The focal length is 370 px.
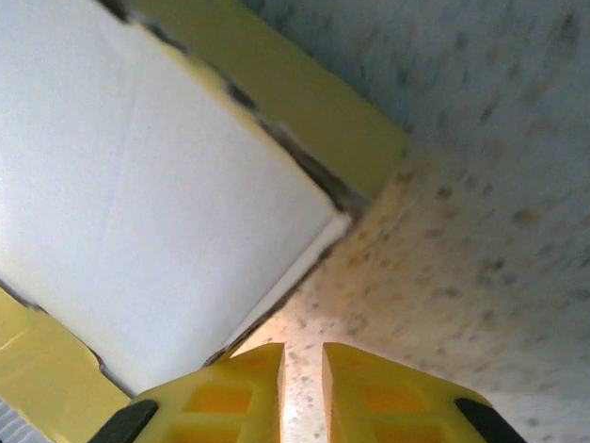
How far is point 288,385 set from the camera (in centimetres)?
12.1

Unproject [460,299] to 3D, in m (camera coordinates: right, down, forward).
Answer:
(0.035, 0.016, 0.076)

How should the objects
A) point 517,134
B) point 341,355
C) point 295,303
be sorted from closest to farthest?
point 517,134 < point 341,355 < point 295,303

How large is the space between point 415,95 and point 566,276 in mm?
42

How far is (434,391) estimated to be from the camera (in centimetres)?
6.5

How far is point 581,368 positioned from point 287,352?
7.3 cm

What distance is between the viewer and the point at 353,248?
83 millimetres

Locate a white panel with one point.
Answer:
(155, 202)

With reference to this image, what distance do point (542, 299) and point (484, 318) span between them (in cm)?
1.2

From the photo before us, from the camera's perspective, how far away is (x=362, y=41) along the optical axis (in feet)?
0.205

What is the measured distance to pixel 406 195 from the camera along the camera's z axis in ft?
0.234

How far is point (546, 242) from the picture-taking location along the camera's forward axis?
0.207 feet

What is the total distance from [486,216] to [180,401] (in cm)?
6.4

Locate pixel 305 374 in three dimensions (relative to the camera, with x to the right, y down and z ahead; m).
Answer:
(0.003, 0.047, 0.114)

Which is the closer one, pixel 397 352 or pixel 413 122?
pixel 413 122

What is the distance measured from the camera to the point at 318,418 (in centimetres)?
12.1

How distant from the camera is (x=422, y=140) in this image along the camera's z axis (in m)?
0.065

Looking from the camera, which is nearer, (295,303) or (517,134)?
(517,134)
